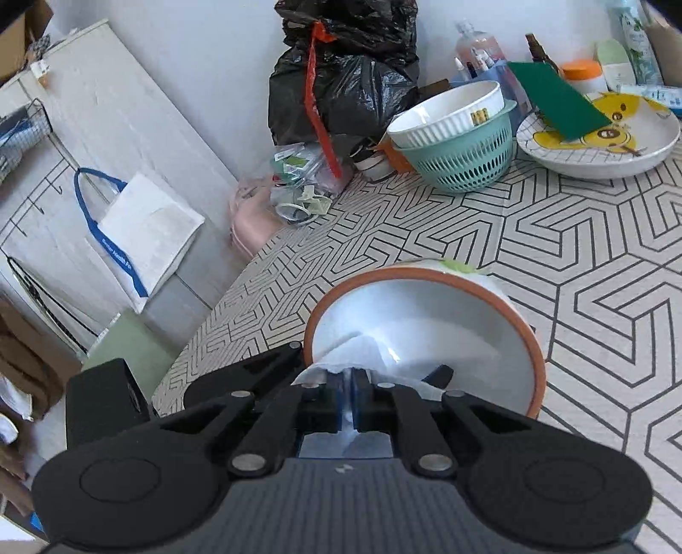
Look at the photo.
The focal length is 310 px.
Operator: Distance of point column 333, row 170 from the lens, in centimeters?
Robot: Somewhere near 52.4 centimeters.
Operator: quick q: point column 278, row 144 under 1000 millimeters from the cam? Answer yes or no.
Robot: Yes.
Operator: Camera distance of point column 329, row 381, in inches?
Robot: Around 4.2 inches.
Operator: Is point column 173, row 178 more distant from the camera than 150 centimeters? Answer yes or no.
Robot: No.
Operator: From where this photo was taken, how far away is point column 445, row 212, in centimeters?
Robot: About 33.1 centimeters.
